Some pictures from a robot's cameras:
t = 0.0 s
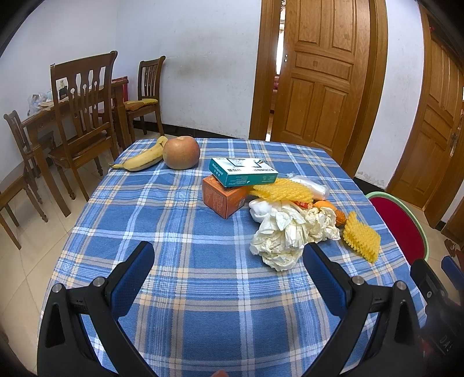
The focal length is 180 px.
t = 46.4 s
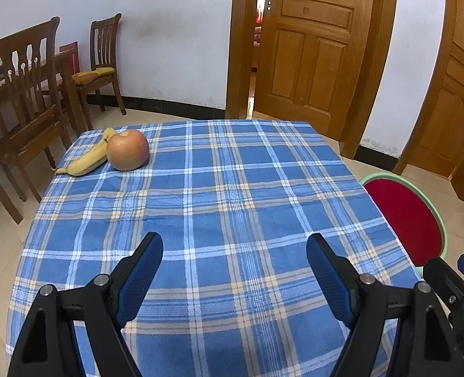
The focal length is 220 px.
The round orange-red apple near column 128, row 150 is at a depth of thirty centimetres.
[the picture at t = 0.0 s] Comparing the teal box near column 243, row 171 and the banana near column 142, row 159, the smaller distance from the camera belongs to the teal box.
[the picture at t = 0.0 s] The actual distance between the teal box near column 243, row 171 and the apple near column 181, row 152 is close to fourteen centimetres.
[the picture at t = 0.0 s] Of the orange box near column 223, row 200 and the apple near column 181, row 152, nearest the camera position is the orange box.
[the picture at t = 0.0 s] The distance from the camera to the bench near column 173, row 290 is sixteen centimetres.
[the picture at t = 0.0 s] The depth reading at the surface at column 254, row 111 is one hundred thirty-six centimetres.
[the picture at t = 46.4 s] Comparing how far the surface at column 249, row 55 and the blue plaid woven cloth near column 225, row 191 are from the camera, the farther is the surface at column 249, row 55.
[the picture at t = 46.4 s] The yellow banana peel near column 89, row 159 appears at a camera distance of thirty-one centimetres.
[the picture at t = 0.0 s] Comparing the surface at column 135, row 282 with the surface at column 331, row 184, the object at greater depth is the surface at column 331, row 184.
